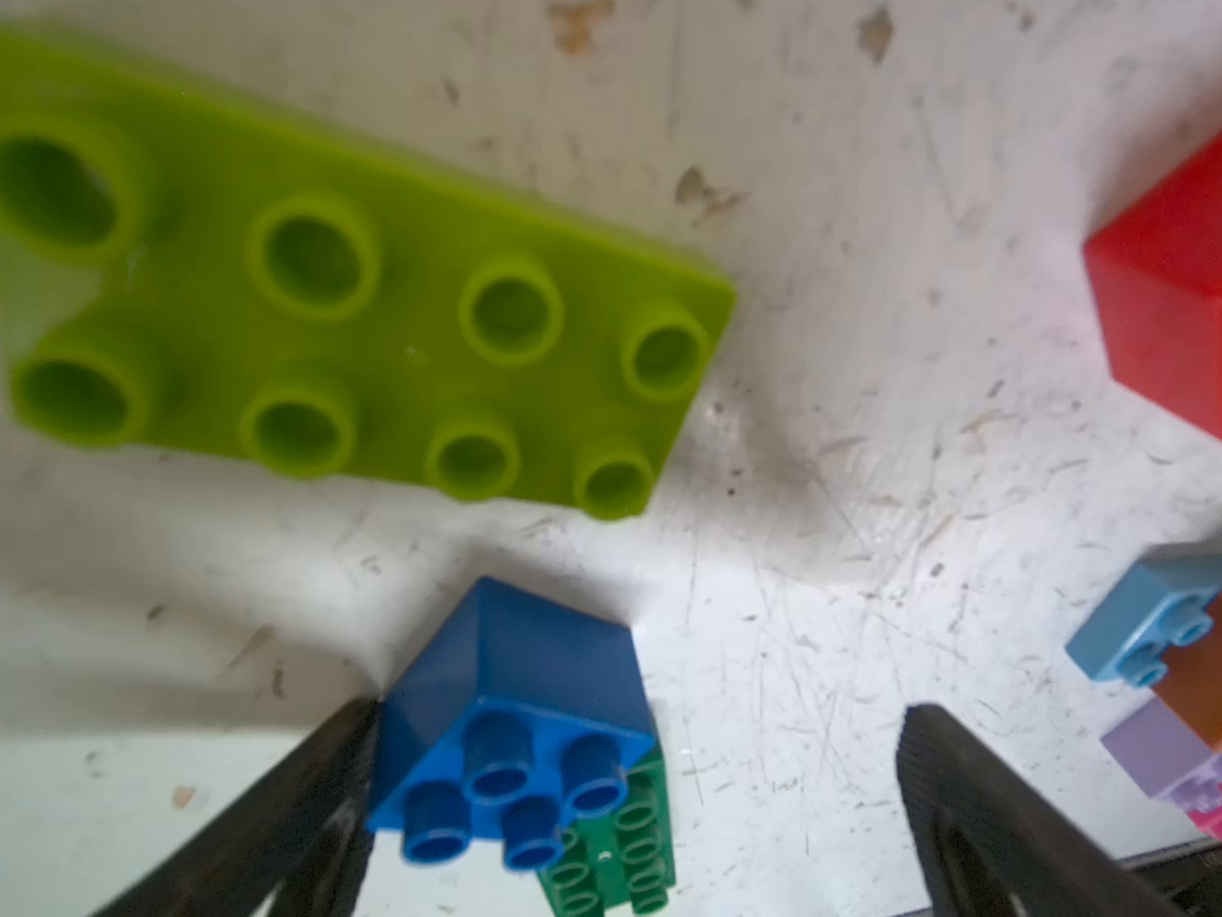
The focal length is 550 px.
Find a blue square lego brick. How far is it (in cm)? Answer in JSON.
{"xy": [517, 718], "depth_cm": 7.7}
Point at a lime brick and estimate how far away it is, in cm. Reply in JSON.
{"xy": [262, 290], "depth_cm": 4.5}
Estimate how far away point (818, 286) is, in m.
0.07
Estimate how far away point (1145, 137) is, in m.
0.07
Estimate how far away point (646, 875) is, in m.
0.13
